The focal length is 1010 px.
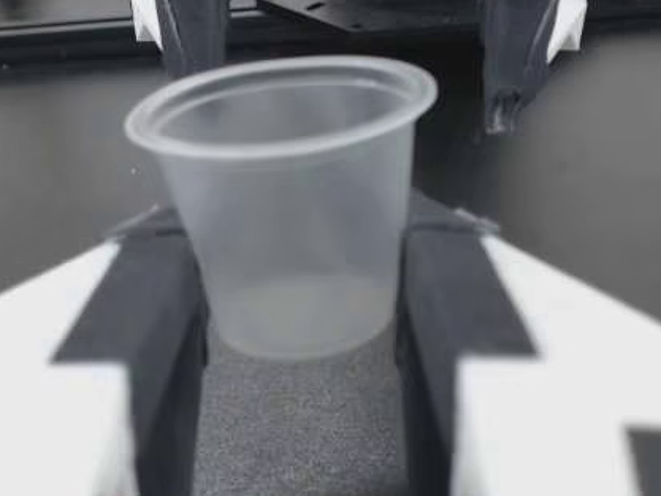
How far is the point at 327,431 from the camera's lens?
345 mm

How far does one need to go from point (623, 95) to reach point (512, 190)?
10.5cm

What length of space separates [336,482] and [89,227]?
194mm

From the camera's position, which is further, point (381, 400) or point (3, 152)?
point (3, 152)

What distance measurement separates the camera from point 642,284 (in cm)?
39.5

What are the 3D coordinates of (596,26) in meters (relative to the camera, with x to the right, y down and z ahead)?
(0.154, -0.129, 0.589)

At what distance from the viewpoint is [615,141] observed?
19.00 inches

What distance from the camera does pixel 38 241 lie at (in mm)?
456

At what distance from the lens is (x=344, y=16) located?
56.7 centimetres

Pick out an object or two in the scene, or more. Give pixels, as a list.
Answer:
- cup [284,195]

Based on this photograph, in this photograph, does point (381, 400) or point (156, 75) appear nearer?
point (381, 400)

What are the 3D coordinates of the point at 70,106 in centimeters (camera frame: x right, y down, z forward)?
(-14.7, -8.0, 56.5)

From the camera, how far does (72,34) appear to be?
60.7 centimetres

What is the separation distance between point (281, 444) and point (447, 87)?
0.27 meters

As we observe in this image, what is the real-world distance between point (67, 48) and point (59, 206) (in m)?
0.17

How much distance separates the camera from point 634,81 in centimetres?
53.0

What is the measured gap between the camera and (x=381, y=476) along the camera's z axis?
0.33 meters

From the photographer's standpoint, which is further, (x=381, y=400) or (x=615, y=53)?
(x=615, y=53)
